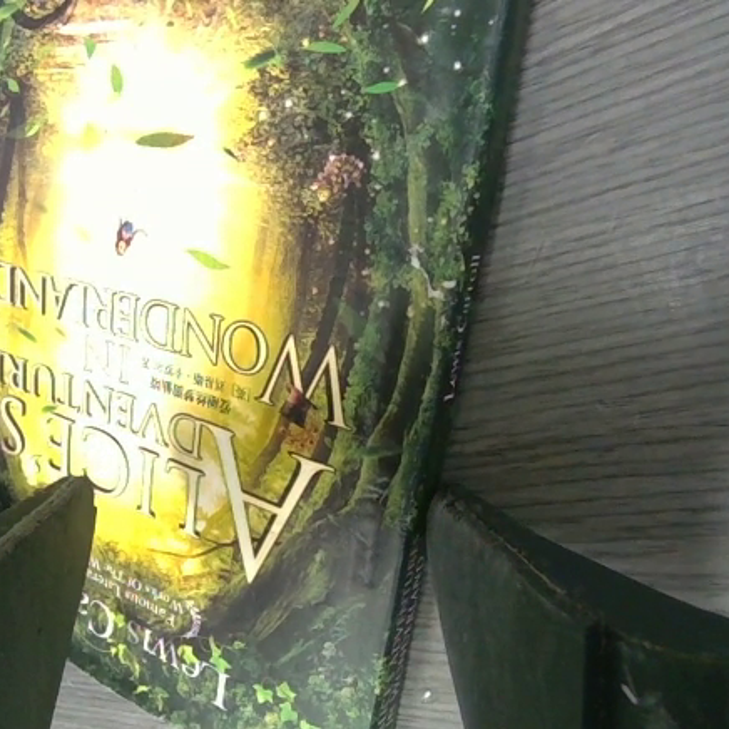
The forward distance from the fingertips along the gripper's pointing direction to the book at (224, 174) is 46 mm.
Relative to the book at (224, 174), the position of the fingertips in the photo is lower.
